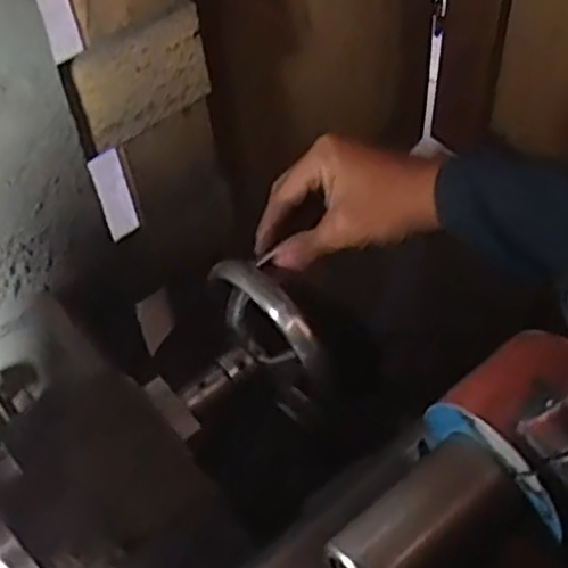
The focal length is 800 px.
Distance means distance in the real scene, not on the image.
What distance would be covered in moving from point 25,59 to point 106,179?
24.4cm

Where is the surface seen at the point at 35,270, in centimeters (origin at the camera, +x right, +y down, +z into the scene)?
(-22.8, -1.3, 73.5)

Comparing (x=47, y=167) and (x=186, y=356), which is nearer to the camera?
(x=47, y=167)

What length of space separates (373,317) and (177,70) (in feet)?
1.115

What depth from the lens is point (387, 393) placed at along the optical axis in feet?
3.102

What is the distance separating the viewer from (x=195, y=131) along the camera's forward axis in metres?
0.807

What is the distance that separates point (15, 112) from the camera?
0.618 metres

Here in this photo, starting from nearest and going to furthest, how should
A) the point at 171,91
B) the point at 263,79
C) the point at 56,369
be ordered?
the point at 56,369, the point at 171,91, the point at 263,79

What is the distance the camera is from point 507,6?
1.351 metres

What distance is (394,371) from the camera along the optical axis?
0.925 m

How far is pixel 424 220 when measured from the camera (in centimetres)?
51.0

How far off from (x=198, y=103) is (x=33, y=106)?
197mm

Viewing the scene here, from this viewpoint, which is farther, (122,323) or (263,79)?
(263,79)

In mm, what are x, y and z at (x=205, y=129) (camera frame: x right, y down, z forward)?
(-81, -159, 812)

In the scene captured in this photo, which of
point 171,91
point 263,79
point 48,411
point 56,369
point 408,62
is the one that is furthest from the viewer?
point 408,62

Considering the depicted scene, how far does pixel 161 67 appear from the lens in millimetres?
712

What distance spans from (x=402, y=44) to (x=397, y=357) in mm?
648

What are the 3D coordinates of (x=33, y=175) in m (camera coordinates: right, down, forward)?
(-0.211, -0.091, 0.668)

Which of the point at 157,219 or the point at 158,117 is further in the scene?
the point at 157,219

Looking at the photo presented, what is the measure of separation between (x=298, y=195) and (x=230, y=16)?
569 millimetres

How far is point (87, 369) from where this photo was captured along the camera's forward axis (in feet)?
2.074

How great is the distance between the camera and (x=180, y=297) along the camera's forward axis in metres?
0.928

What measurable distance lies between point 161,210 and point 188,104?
5.45 inches
